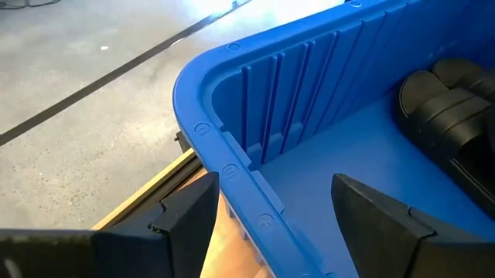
Looking down the gripper's axis, the fingertips are behind the strap at x=449, y=119 by 6 in.
The bin at x=284, y=96 has a depth from the camera of 8 in.
In the camera picture, the vertical way to aim at the bin at x=284, y=96 is up.
To reach the strap at x=449, y=119, the hand has to go right.
